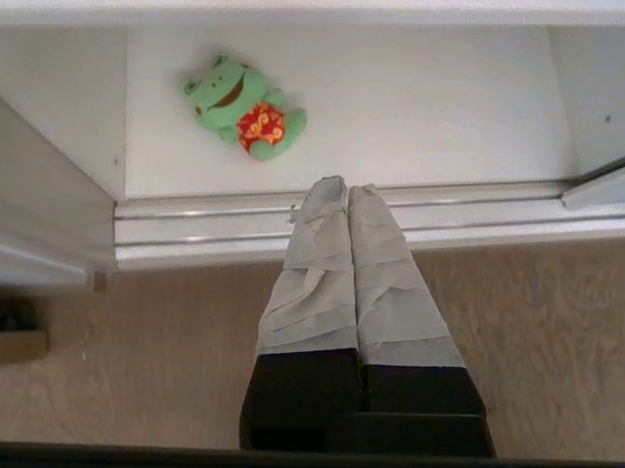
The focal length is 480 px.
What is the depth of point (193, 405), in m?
0.752
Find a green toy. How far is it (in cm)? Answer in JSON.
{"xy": [237, 105], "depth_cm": 72.6}
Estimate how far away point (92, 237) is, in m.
0.645
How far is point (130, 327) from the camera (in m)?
0.767
